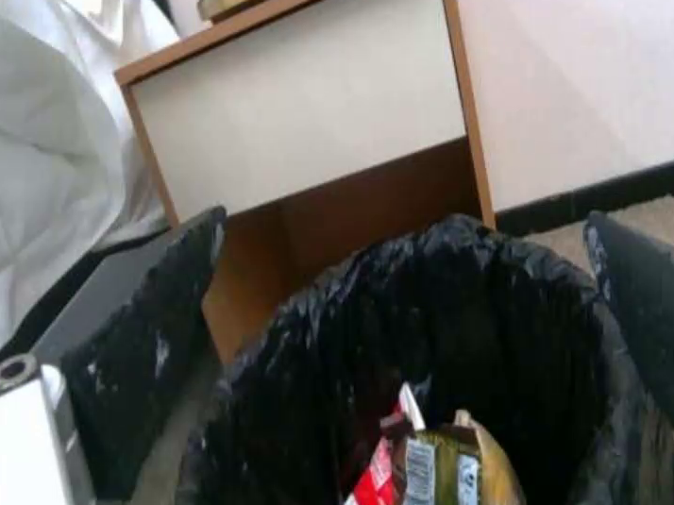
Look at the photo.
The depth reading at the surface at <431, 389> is 38.7 cm.
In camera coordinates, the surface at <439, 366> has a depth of 38.3 cm.
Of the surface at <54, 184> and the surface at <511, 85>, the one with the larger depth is the surface at <511, 85>.
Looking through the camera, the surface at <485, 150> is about 79.5 cm away.
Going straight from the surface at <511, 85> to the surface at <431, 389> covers 51.7 cm.
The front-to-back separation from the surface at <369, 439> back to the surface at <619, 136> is 34.1 cm.
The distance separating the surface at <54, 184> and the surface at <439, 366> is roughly 36.7 cm.
